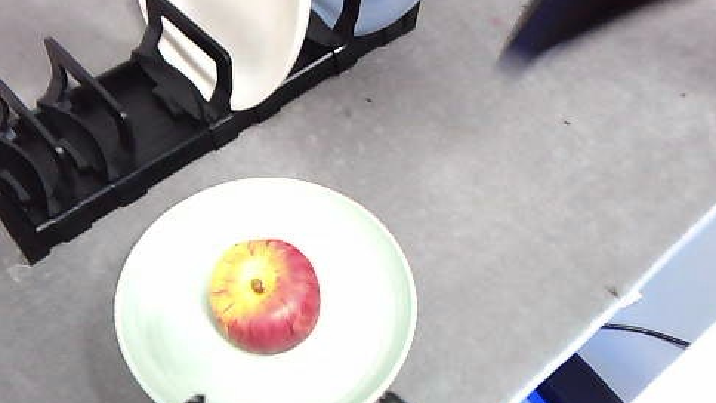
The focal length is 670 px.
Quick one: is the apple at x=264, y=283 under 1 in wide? no
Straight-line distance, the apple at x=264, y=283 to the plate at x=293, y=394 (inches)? 3.1 in
